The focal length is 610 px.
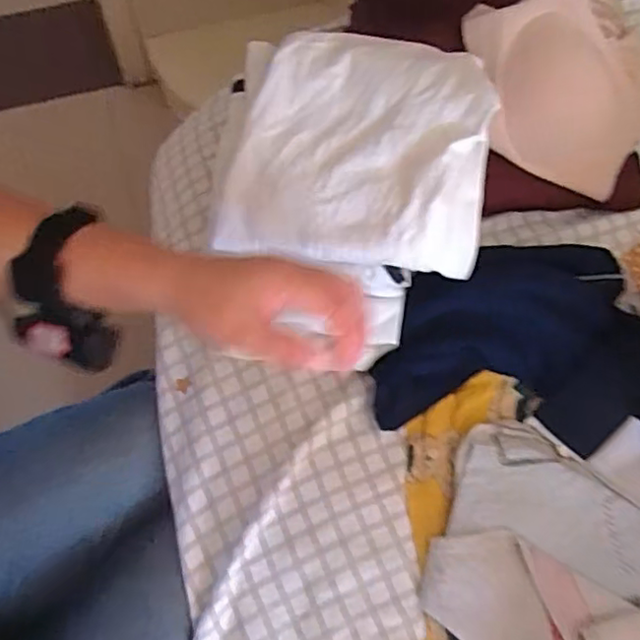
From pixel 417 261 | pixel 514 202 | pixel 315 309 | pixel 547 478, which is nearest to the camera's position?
pixel 315 309

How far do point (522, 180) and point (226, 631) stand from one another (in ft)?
1.61

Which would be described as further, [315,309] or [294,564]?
[294,564]

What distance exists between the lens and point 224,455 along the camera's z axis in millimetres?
534

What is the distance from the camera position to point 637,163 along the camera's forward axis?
0.64 meters

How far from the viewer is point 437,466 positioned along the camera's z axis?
53.2 centimetres

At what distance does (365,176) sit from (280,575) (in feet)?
1.07

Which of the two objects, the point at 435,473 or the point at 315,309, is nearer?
the point at 315,309

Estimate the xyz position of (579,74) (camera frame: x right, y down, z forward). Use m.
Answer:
(0.240, -0.227, 0.568)

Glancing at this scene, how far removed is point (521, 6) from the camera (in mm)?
559

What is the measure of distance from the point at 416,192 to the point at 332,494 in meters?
0.26

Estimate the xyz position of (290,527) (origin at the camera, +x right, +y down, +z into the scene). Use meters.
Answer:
(-0.024, 0.172, 0.509)

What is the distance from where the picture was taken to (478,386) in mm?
562

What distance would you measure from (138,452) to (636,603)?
0.42 metres

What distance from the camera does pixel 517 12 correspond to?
0.56 m

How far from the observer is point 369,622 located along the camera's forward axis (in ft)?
1.58

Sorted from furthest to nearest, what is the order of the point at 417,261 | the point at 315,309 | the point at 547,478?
the point at 547,478 → the point at 417,261 → the point at 315,309

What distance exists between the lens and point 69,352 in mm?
420

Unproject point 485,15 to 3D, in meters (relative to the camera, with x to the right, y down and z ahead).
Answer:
(0.156, -0.286, 0.577)

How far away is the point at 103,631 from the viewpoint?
482mm

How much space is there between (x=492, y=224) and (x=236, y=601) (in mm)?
431

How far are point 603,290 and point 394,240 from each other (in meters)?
0.24

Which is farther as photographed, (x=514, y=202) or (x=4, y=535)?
(x=514, y=202)
